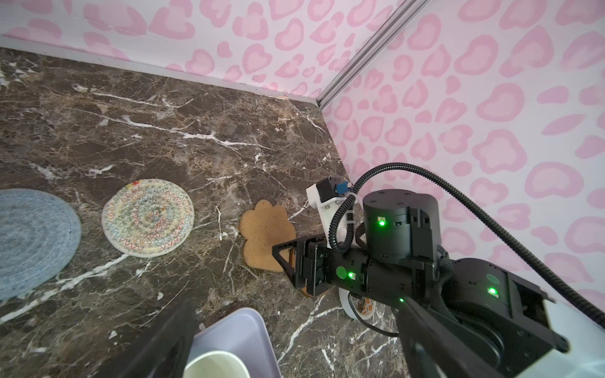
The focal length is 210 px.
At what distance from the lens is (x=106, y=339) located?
0.231 metres

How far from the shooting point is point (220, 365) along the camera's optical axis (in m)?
0.216

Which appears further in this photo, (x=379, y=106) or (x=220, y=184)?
(x=379, y=106)

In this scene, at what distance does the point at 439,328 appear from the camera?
73mm

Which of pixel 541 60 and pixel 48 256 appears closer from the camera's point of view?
pixel 48 256

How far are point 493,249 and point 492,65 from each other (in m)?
0.374

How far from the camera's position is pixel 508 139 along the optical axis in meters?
0.439

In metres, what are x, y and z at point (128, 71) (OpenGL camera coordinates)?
(-0.282, 0.187, -0.359)

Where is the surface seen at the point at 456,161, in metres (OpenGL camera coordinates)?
(0.390, 0.061, -0.508)

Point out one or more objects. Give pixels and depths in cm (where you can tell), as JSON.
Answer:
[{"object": "grey-blue coaster", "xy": [32, 238]}, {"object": "cream woven coaster", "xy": [147, 217], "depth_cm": 29.0}]

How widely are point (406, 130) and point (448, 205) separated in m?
0.210

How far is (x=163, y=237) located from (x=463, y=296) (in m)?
0.344

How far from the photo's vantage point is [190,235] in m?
0.319

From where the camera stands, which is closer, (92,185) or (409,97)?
(92,185)

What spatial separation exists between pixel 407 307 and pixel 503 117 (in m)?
0.555

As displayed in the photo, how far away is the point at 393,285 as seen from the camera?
8.91 inches

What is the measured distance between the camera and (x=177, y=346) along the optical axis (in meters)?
0.080

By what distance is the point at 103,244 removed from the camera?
258 millimetres
